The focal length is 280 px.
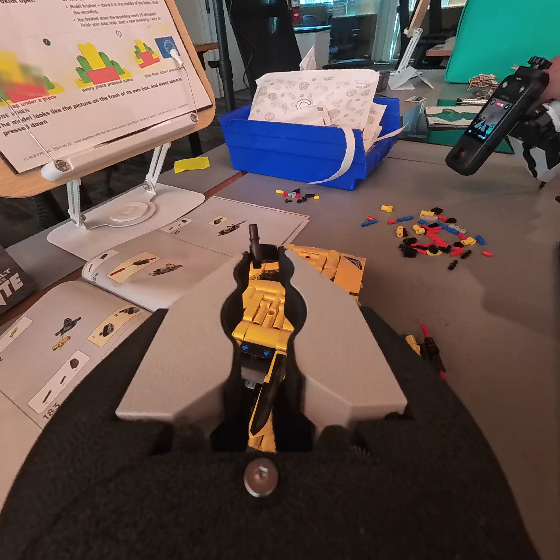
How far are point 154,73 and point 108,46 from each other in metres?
0.055

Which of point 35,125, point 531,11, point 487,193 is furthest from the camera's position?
point 531,11

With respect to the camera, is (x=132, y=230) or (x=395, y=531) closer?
(x=395, y=531)

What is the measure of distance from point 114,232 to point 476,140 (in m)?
0.524

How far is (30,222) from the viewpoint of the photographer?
1844 millimetres

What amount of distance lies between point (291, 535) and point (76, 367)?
280 millimetres

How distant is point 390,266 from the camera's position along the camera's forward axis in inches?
13.71

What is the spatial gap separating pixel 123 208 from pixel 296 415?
1.500 feet

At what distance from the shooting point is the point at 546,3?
2.876 feet

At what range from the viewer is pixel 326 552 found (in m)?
0.042

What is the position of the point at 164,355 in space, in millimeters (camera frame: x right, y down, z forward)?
(-32, 21, 76)

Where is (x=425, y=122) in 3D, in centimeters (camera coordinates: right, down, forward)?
(37.6, -41.0, 76.1)

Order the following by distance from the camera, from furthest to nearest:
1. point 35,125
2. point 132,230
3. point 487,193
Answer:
point 487,193 > point 132,230 > point 35,125

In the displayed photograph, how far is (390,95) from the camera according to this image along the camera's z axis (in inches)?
41.34

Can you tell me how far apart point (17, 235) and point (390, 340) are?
2.396m

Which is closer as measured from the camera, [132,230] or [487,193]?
[132,230]

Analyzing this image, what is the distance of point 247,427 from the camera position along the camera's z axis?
0.593 ft

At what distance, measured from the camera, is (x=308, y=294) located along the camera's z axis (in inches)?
4.03

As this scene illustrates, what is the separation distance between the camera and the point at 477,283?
0.321 metres

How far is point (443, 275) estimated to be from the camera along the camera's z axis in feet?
1.093

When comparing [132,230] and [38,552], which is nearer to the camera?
[38,552]

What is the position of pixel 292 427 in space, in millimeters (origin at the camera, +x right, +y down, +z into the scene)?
(7, 89, 170)

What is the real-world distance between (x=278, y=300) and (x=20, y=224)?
2.419 m
